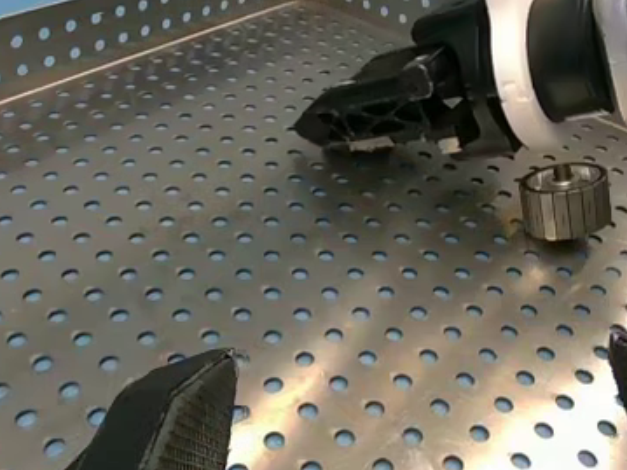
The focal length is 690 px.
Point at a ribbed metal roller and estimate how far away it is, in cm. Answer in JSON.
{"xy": [564, 196], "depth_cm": 26.6}
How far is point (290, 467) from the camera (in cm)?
19.5
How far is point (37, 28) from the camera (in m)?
0.33
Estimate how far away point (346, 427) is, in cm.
20.7
